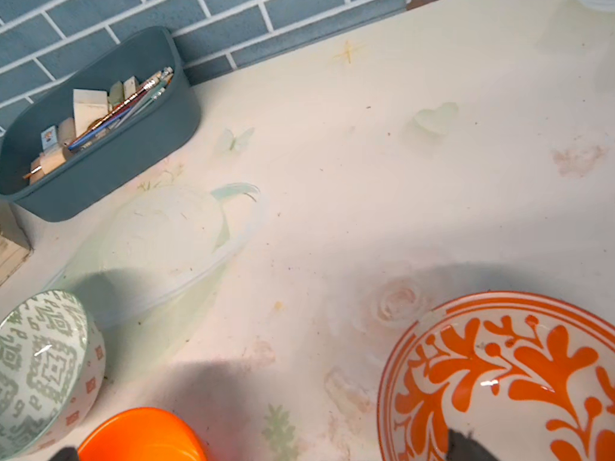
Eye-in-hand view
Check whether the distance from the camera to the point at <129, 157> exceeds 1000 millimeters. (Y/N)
N

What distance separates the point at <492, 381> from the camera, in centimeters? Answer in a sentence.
From the viewpoint of this photo, the point at <492, 381> is 23.3 centimeters away.

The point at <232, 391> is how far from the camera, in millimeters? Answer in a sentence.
The camera is separated from the point at <232, 391> by 285 millimeters.

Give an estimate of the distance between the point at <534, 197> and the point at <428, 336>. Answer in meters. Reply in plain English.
Straight-line distance, the point at <534, 197> to the point at <428, 336>: 0.139 meters.

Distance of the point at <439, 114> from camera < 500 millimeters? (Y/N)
Y

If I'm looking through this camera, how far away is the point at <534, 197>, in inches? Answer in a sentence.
The distance between the lens and the point at <534, 197> is 11.7 inches.

